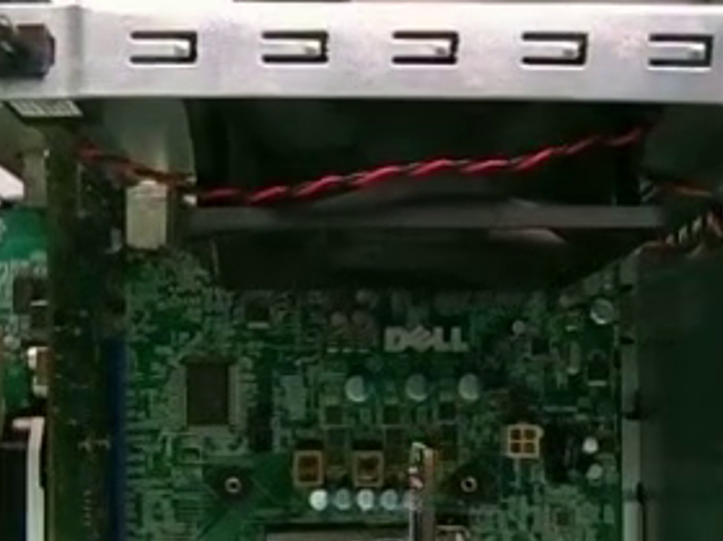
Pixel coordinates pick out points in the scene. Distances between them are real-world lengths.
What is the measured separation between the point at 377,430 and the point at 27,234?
12.8 centimetres

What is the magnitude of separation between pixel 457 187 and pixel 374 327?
145 mm

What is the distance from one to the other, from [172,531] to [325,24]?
194mm

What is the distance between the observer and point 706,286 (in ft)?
0.92

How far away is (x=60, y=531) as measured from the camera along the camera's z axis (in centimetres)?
25.4

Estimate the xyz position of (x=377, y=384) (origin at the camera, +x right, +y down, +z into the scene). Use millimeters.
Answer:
(5, 37, 328)

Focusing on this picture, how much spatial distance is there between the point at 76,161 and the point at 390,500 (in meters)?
0.14

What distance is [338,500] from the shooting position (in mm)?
314

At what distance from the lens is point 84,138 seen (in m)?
0.20

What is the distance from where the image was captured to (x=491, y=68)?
18.0 centimetres

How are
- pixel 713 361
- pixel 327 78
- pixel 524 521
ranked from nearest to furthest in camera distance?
pixel 327 78 → pixel 713 361 → pixel 524 521

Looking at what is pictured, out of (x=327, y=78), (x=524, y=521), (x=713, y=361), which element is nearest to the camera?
(x=327, y=78)

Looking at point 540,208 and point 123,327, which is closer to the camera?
point 540,208

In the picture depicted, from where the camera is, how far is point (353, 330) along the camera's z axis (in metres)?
0.33

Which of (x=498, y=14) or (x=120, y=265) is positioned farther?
(x=120, y=265)

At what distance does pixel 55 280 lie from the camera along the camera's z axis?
0.26m

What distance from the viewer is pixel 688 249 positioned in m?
0.29

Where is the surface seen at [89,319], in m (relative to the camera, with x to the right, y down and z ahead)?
(-0.077, 0.014, 0.291)

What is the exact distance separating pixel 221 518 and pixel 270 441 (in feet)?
0.10

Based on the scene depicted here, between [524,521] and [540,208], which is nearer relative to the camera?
[540,208]

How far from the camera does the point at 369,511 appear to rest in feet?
1.05

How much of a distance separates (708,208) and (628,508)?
0.365 feet

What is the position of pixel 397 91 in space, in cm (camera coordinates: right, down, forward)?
(0.6, -3.0, 17.9)
